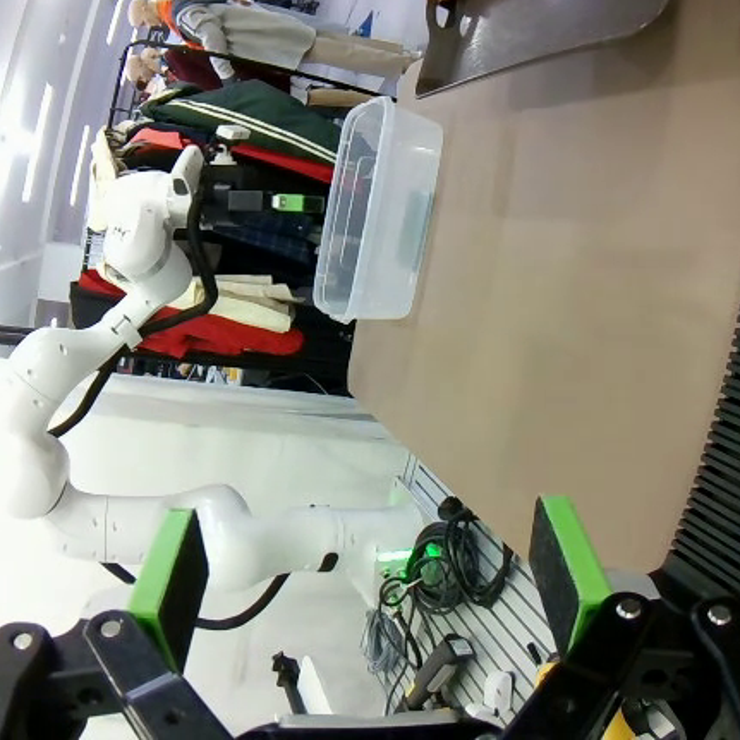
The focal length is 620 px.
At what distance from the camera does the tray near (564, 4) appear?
approx. 49.4 cm
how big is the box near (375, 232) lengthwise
approx. 29.4 cm
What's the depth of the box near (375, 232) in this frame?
approx. 82.0 cm
